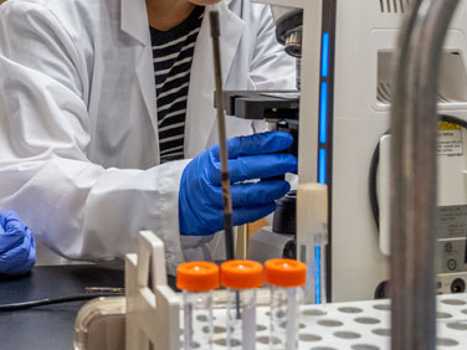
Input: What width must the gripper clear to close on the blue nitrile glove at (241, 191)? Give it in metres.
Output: Best guess: 0.084 metres.
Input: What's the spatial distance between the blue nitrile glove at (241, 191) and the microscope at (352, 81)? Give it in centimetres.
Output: That's roughly 22.1 centimetres.
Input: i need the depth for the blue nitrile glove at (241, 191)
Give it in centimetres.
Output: Around 115.0 centimetres.
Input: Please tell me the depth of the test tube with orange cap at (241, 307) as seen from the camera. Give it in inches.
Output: 31.4 inches.
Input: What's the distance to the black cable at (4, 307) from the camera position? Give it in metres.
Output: Maybe 1.085 metres.
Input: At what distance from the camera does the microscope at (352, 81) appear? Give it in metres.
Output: Maybe 0.980 metres.
